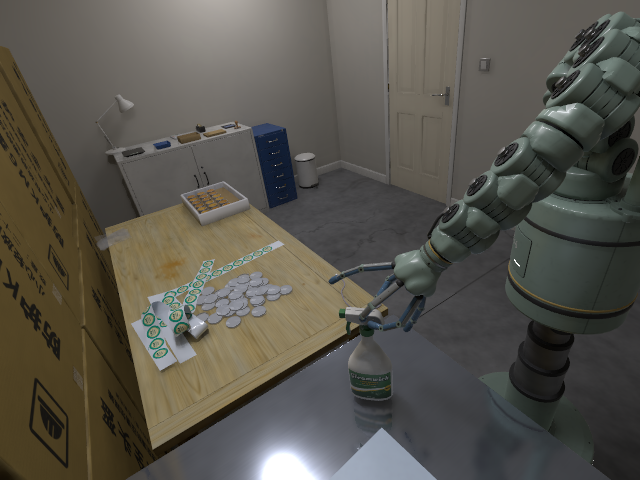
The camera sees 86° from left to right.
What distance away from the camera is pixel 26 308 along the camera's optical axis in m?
0.763

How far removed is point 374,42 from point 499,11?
130.6cm

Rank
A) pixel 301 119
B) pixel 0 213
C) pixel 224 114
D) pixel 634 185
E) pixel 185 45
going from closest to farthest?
pixel 634 185 < pixel 0 213 < pixel 185 45 < pixel 224 114 < pixel 301 119

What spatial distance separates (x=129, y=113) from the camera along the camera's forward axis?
3162 millimetres

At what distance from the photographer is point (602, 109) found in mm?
462

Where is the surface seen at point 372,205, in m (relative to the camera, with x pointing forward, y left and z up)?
(3.592, -0.546, 0.359)

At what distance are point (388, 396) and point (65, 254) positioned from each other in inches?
50.41

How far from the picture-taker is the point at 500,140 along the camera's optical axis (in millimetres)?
2696

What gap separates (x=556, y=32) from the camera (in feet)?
7.017

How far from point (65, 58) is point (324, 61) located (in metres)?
2.510

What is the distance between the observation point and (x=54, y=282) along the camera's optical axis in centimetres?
104.3

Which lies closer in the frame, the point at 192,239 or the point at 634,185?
the point at 634,185

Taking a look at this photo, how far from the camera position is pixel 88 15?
2765 mm

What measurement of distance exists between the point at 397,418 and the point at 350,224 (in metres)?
2.538

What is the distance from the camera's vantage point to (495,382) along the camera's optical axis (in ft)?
4.702

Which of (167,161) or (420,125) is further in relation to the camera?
(420,125)

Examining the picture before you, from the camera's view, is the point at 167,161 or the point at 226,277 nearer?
the point at 226,277

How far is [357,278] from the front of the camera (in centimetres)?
257.6

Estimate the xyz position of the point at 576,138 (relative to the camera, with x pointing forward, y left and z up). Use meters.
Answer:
(0.475, -0.353, 0.140)

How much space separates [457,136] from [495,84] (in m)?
0.519

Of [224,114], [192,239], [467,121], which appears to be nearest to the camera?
[192,239]

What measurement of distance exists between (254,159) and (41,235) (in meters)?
2.457

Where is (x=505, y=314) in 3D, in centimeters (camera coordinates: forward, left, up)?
(209.9, -112.8, -45.3)
